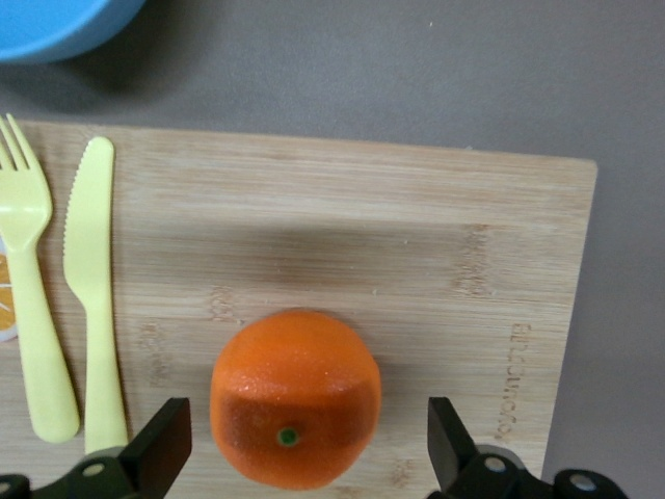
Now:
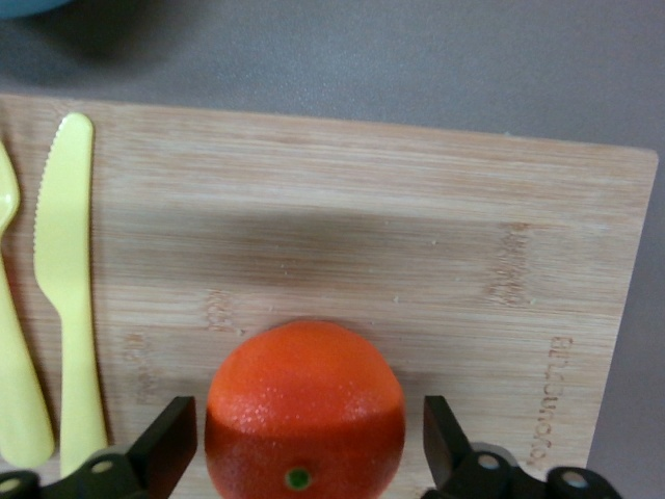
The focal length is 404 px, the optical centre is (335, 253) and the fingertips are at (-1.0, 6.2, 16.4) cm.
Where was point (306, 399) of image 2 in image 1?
[294, 371]
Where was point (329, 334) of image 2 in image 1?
[314, 319]
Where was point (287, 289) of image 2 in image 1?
[280, 284]
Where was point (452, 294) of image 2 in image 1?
[423, 287]
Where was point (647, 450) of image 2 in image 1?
[602, 425]
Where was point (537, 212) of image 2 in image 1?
[495, 215]
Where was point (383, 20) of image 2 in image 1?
[360, 52]
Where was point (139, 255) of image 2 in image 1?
[153, 256]
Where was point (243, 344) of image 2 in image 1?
[242, 330]
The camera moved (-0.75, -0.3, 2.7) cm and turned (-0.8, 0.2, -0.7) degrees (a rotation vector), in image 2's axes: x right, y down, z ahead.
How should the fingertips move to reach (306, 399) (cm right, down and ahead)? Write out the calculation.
Same point in image 1: (294, 371)
Lens distortion: small
With the camera's turn undone = (294, 371) rotated by (0.8, -0.2, 0.7) degrees = (291, 364)
Shift in y = 364 − 399 = -35 px
Pixels from centre = 364 − 253 = 111 px
Depth = (focal length × move down − pixels from centre × move ahead) / shift = (404 × (-0.3) − 111 × 2.7) / (-35) = (-121.2 − 299.7) / (-35) = -420.9 / (-35) = 12.0 cm
Right of the camera = (x − centre x) × depth / focal length = (306 − 335) × 12.0 / 404 = -0.9 cm
Down from the camera = (y − centre y) × depth / focal length = (399 − 253) × 12.0 / 404 = 4.3 cm
Offset = (right, down, depth) − fingertips = (-0.9, 4.3, 12.0) − (-1.0, 6.2, 16.4) = (0.1, -1.9, -4.4) cm
Would the fingertips close on that exact spot? no
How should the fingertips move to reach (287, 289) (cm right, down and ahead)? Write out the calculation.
Same point in image 1: (280, 284)
Lens distortion: small
With the camera's turn undone = (280, 284) rotated by (0.8, -0.2, 0.7) degrees = (278, 278)
Shift in y = 278 − 289 = -11 px
Pixels from centre = 278 − 253 = 25 px
Depth = (focal length × move down − pixels from centre × move ahead) / shift = (404 × (-0.3) − 25 × 2.7) / (-11) = (-121.2 − 67.5) / (-11) = -188.7 / (-11) = 17.2 cm
Right of the camera = (x − centre x) × depth / focal length = (287 − 335) × 17.2 / 404 = -2.0 cm
Down from the camera = (y − centre y) × depth / focal length = (289 − 253) × 17.2 / 404 = 1.5 cm
Offset = (right, down, depth) − fingertips = (-2.0, 1.5, 17.2) − (-1.0, 6.2, 16.4) = (-1.0, -4.7, 0.8) cm
Would the fingertips close on that exact spot? no
